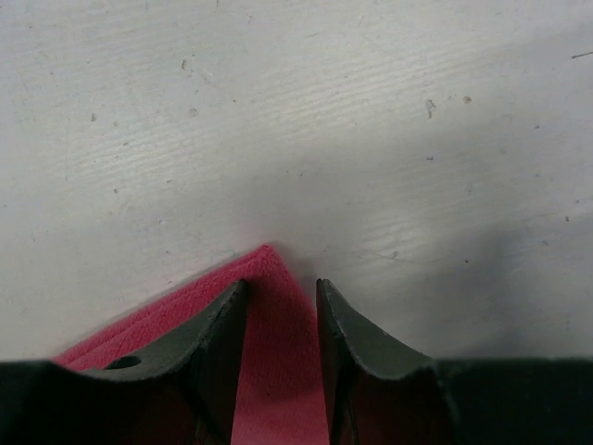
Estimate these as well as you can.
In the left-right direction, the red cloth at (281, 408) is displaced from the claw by 2 mm left.
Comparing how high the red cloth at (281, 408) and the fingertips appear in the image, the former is lower.
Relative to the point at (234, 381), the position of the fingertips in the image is higher.
